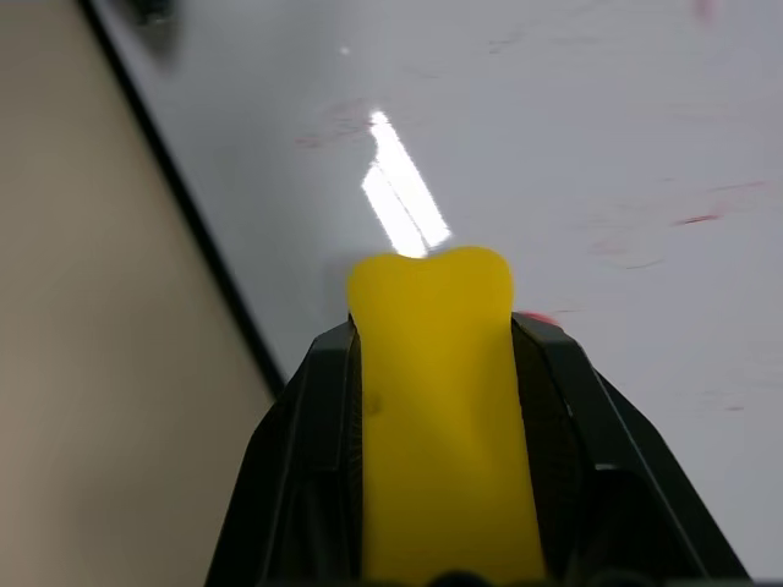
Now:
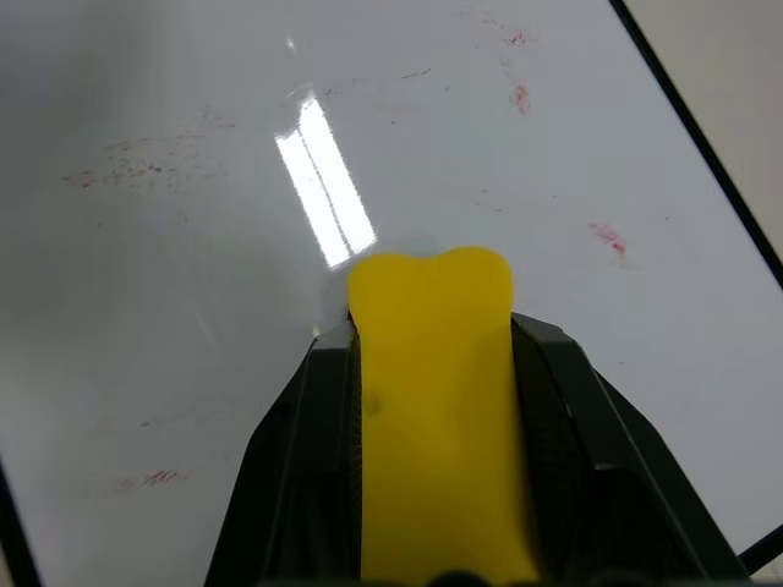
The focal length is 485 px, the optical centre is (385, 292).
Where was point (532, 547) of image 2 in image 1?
on the gripper
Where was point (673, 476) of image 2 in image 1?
on the gripper
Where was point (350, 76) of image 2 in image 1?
out of view
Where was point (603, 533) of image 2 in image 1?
on the gripper
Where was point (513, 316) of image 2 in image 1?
on the gripper
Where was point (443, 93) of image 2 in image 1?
out of view
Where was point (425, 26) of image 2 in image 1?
out of view
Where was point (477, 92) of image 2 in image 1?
out of view
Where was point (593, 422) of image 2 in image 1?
on the gripper
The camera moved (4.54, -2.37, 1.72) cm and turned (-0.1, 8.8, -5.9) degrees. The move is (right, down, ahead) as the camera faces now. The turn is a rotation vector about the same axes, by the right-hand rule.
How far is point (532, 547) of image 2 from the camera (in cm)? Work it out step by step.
In image 1: it moves with the camera, so can't triangulate
Depth by eye: about 7.4 cm
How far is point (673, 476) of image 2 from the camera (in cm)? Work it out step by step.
In image 1: it moves with the camera, so can't triangulate
Depth by eye: about 6.2 cm
